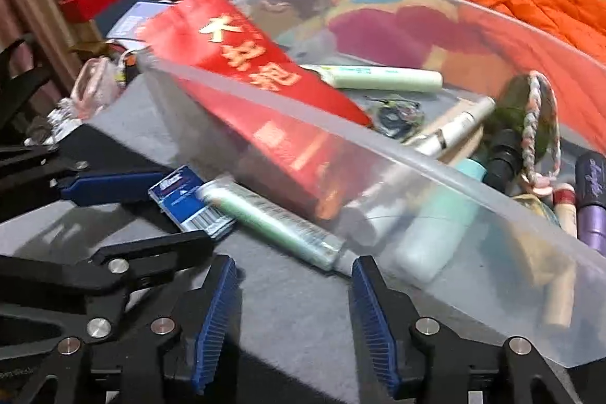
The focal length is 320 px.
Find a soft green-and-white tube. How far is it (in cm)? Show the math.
Position in the image: (270, 225)
Endpoints: (267, 241), (284, 210)
Apparent span = sqrt((284 - 267)**2 + (241 - 210)**2) = 35 px
Physical span ~ 1.7 cm
Depth = focal length * physical span / apparent span = 320 * 1.7 / 35 = 15.5 cm
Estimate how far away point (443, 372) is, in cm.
5.8
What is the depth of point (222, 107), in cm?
12.4
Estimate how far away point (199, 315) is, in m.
0.08
